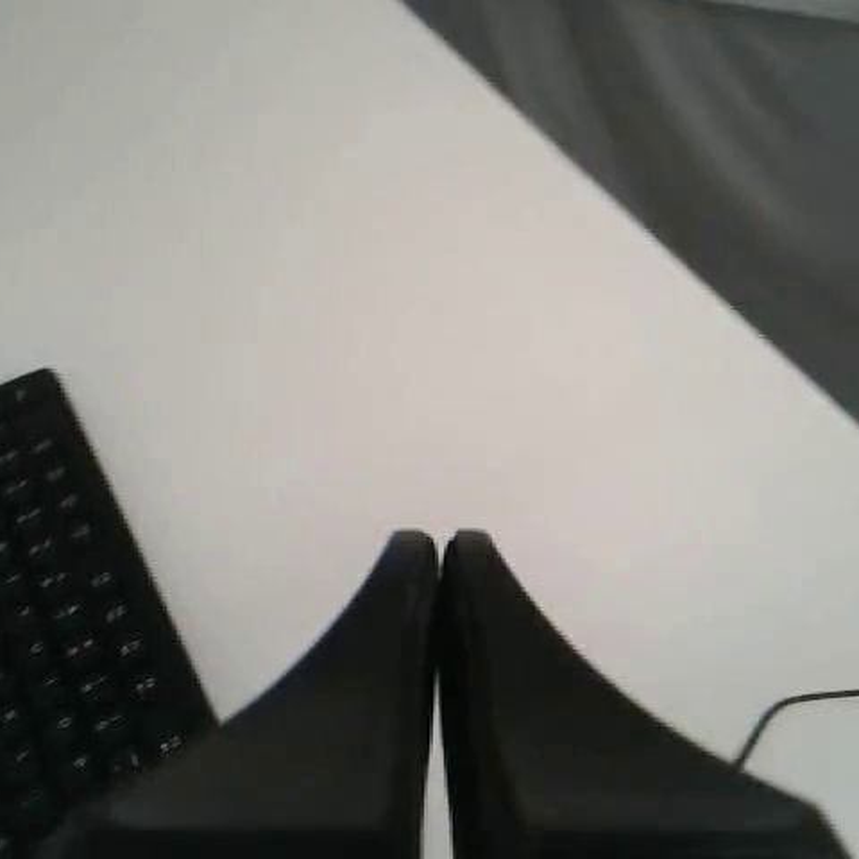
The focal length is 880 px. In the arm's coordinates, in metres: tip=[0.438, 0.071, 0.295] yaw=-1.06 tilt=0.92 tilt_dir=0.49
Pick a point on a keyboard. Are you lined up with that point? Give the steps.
Keyboard: at (0, 611)
Spot straight below the gripper: (398, 857)
Error right in the picture ≈ -0.187 m
Error up in the picture ≈ 0.098 m
Picture right, in the arm's axes = (cos(yaw), sin(yaw)) = (cos(-1.06), sin(-1.06)) = (0.489, -0.872)
Picture up, in the arm's axes = (-sin(yaw), cos(yaw)) = (0.872, 0.489)
Move = error right × picture right + error up × picture up = -0.187 × (0.489, -0.872) + 0.098 × (0.872, 0.489) = (-0.006, 0.211) m
New position = tip + move = (0.438, 0.071) + (-0.006, 0.211) = (0.432, 0.282) m
Length of the move = √((-0.006)² + 0.211²) = 0.211 m
Lined up (within 0.02 m)? 0.211 ≥ 0.02, so no
